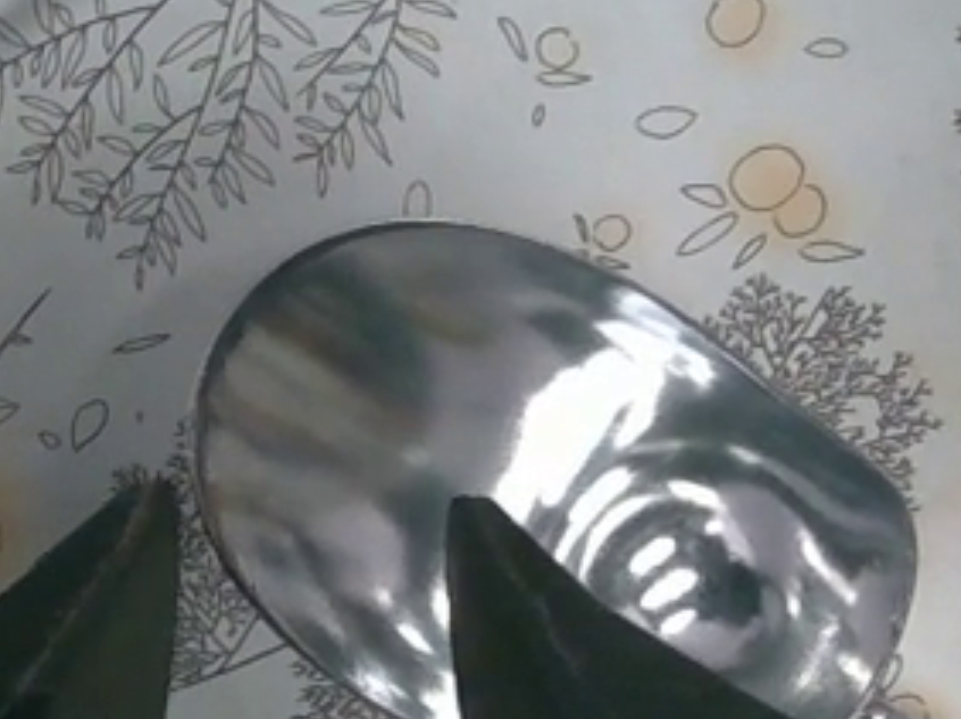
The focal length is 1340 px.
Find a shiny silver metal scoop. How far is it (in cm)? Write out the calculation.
Location: (410, 366)
Endpoints: (195, 463), (909, 517)
Size in the image = √((909 − 195)² + (517 − 463)²) = 716 px
Physical size ≈ 11.0 cm
Distance from the camera = focal length × physical size / size in the image = 1340 × 11.0 / 716 = 20.6 cm
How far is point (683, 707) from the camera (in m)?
0.086
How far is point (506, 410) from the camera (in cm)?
19.7
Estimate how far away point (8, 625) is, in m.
0.101
